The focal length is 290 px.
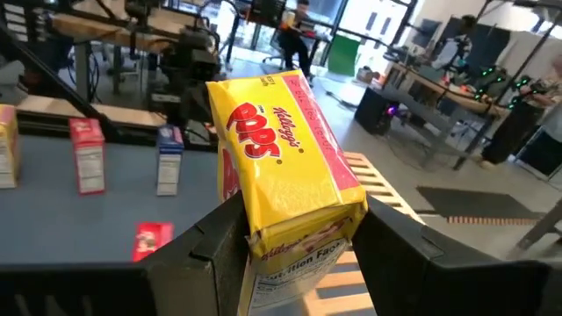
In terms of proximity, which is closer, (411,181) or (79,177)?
(79,177)

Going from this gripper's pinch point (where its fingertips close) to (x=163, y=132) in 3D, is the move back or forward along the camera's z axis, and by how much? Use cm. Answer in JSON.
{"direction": "forward", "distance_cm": 42.6}

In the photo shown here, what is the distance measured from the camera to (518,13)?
3436 mm

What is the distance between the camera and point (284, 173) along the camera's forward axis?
0.088m

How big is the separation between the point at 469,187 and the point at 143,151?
3.441 meters

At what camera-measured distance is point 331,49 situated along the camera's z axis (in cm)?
480.1

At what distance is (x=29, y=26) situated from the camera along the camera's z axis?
141.8 cm

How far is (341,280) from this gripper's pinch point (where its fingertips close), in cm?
23.9

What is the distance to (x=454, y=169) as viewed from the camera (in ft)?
11.231

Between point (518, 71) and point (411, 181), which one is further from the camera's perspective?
point (518, 71)

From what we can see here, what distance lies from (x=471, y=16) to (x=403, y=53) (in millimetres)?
872

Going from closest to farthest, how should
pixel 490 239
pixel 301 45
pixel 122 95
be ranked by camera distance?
pixel 490 239
pixel 122 95
pixel 301 45

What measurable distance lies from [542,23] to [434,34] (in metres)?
1.102

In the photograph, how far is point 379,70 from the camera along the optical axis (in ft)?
15.971

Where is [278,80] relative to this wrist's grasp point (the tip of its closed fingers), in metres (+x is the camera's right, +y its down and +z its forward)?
(-0.011, -0.048, 0.003)

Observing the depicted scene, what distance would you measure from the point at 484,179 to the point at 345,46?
2.868 metres

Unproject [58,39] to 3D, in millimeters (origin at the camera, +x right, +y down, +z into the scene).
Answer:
(-1167, -612, 1484)

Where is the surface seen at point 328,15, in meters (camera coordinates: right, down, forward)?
(0.774, -2.213, 4.455)

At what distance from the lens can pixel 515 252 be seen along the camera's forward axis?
2290mm

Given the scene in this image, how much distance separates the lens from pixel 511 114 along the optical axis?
3372mm

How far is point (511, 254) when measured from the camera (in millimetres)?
2245

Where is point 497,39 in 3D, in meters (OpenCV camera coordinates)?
(2.669, -1.421, 3.445)

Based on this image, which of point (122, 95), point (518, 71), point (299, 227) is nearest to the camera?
point (299, 227)

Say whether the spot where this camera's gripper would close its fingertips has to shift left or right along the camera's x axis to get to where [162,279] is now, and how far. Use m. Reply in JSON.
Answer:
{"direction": "left", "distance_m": 0.026}

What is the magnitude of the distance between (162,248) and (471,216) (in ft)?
10.180

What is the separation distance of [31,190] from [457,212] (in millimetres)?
2927

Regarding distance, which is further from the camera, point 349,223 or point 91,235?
point 91,235
